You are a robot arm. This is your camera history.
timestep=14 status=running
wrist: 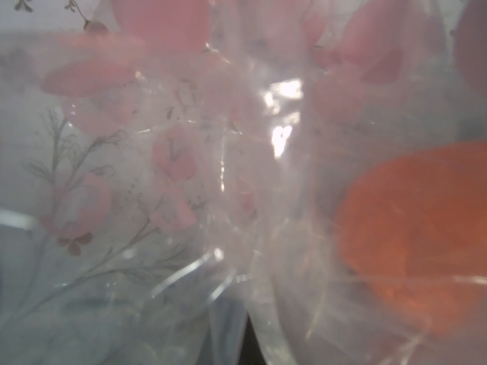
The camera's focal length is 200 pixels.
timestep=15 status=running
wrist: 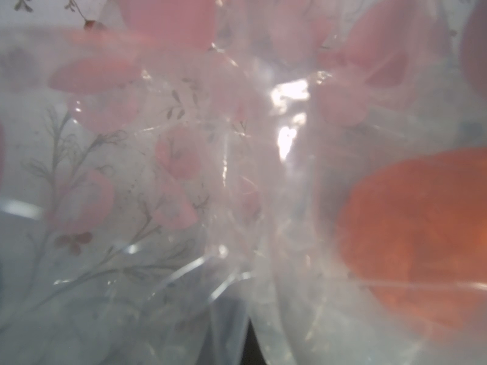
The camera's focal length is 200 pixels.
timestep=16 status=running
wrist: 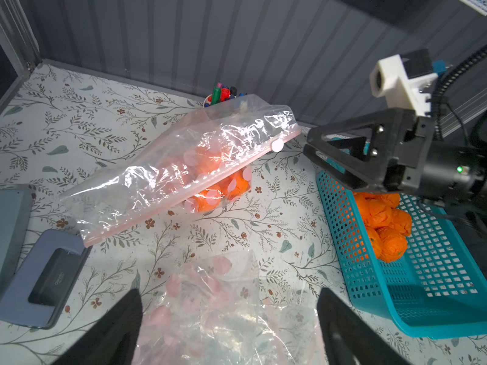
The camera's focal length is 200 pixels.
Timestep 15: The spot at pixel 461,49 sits 6.1 in from the camera.
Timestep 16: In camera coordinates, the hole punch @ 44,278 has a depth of 9.8 in.
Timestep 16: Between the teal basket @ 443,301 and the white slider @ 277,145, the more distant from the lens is the teal basket.
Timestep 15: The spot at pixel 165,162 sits 3.9 in from the camera.
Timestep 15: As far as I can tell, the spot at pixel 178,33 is 4.2 in from the camera.
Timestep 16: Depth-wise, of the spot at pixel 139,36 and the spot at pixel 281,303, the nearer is the spot at pixel 281,303.
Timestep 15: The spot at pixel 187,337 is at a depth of 3.6 in.
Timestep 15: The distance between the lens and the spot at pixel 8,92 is 3.4 in.
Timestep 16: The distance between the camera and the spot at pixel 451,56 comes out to 21.8 in.
